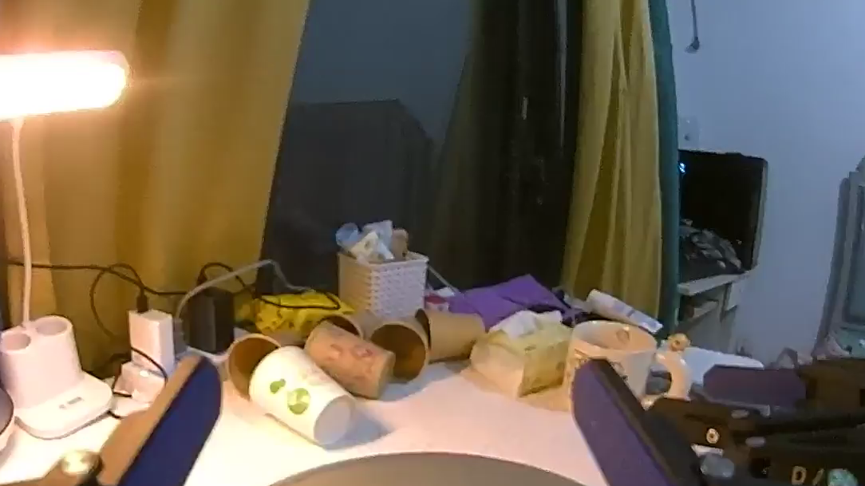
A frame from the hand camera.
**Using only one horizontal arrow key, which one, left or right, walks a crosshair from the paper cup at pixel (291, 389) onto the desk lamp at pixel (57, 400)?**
Left

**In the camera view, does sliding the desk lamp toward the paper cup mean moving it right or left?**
Right

